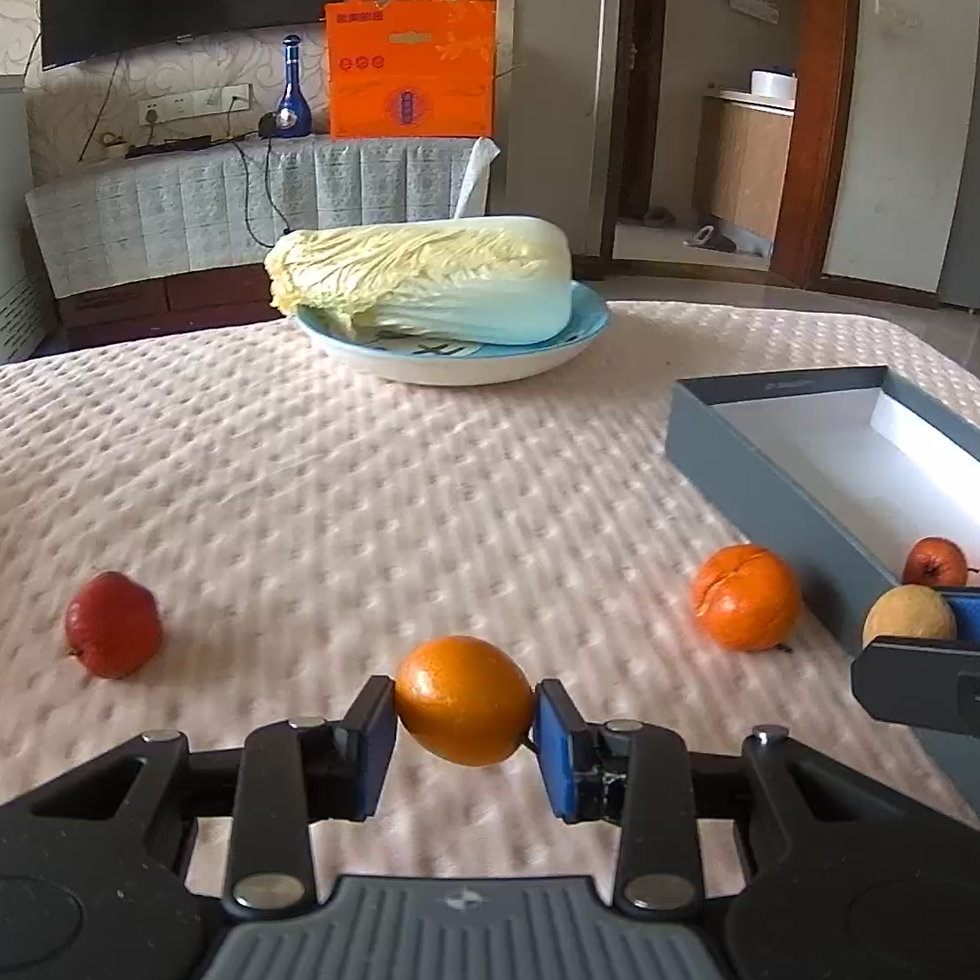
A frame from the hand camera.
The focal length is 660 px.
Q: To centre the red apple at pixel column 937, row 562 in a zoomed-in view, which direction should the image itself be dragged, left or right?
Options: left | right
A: left
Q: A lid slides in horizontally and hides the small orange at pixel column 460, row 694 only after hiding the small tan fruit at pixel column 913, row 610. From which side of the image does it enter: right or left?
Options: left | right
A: right
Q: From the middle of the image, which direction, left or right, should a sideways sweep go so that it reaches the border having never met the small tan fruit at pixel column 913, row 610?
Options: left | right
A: left
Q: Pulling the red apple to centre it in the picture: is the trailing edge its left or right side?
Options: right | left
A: right
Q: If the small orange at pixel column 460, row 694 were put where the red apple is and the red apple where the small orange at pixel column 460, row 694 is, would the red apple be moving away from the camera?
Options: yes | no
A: no
